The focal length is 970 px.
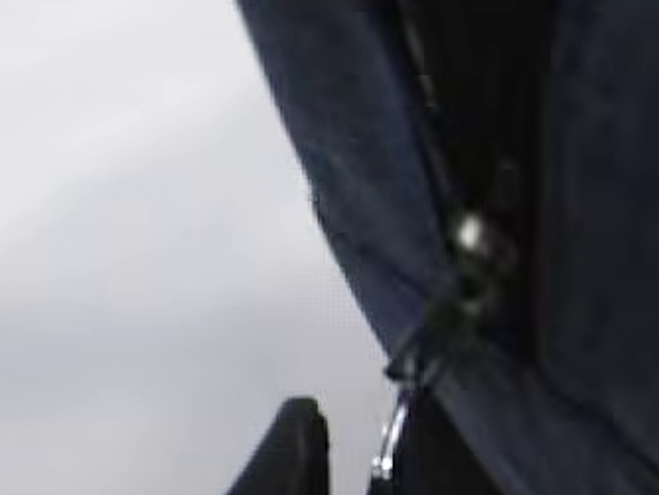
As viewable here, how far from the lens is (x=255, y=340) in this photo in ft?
0.87

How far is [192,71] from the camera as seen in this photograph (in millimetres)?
380

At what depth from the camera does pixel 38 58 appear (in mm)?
432

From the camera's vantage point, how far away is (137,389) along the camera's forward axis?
266 millimetres

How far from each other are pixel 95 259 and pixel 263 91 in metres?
0.09

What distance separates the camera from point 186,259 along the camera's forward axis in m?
0.30

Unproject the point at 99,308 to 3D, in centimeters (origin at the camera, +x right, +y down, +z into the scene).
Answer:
(-6.9, 1.9, 29.6)

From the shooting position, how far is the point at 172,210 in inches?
12.63

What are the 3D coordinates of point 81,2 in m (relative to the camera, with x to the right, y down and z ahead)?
(-0.115, -0.114, 0.458)

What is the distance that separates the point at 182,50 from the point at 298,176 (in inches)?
4.44

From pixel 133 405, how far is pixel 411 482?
0.18 m

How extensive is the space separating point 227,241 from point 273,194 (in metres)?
0.02

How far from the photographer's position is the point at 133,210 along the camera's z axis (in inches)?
12.91

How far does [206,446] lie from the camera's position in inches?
9.56

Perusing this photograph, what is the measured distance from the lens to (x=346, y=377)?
244mm

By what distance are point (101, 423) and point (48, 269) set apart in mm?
76

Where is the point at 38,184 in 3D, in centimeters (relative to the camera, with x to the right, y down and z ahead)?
(-10.5, -2.3, 35.7)
